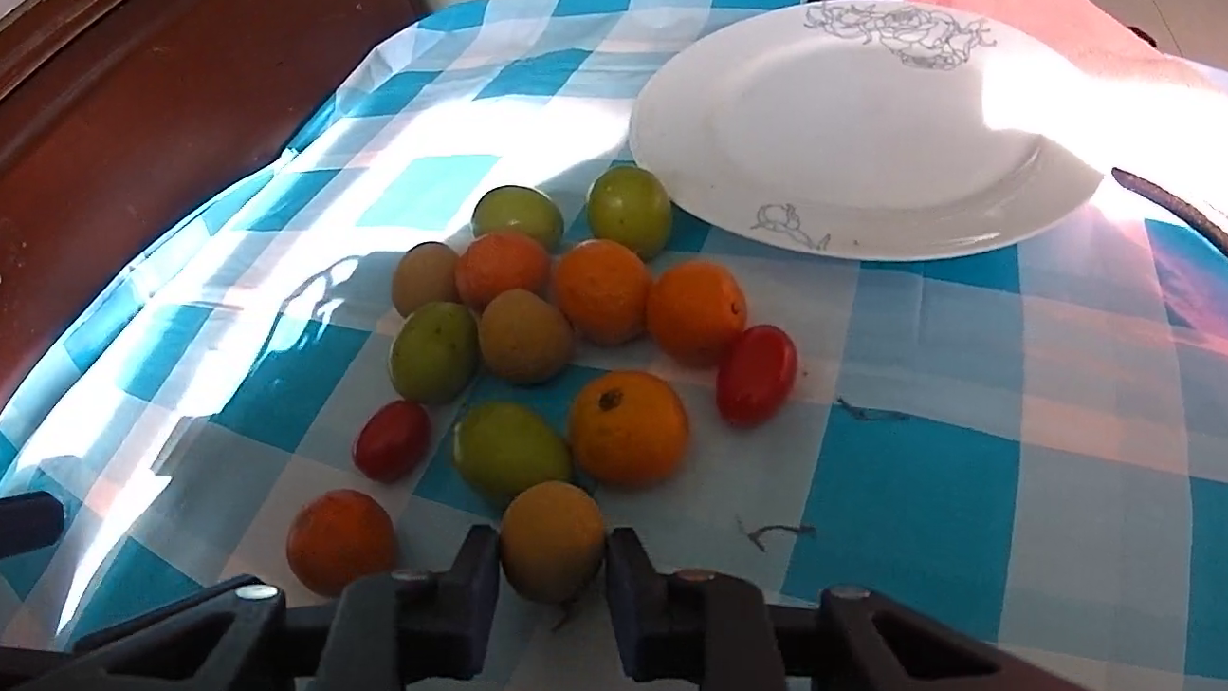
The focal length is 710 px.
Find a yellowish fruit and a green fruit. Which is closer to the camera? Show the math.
Yellowish fruit: at (549, 529), depth ≈ 13.3 cm
Green fruit: at (433, 358), depth ≈ 21.7 cm
Depths: 13.3 < 21.7
Answer: yellowish fruit
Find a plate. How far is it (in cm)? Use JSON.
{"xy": [887, 131], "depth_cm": 24.7}
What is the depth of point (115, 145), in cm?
32.0
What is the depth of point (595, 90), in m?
0.346
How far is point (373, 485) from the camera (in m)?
0.217
